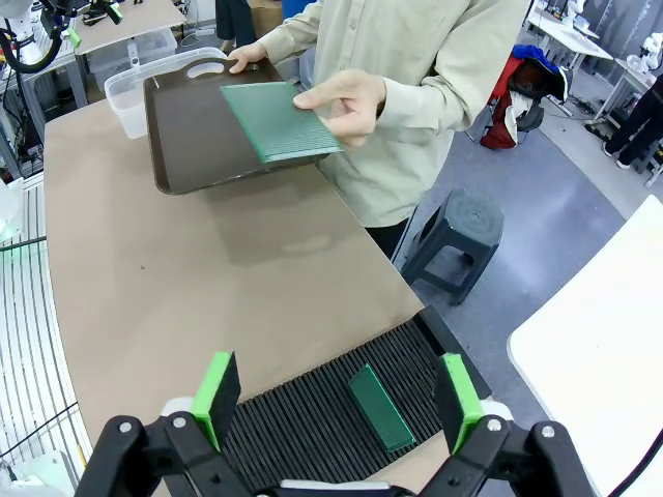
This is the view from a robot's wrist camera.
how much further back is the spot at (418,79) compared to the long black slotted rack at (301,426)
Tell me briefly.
By about 7.5 centimetres.
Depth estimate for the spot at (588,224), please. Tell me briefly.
It's 226.4 centimetres away.
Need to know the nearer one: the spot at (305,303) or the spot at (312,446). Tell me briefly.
The spot at (312,446).
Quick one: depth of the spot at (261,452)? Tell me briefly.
45.3 centimetres.
